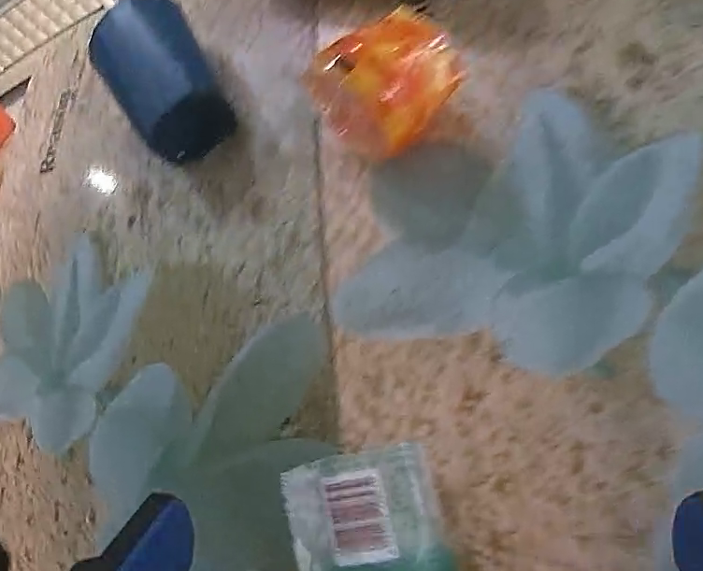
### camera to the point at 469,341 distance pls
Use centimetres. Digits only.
25.5

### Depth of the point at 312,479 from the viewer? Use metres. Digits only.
0.214

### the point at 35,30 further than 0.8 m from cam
Yes

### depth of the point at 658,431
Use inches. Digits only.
8.3

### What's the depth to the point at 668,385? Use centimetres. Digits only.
21.6

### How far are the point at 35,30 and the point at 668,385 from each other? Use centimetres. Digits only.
218.2

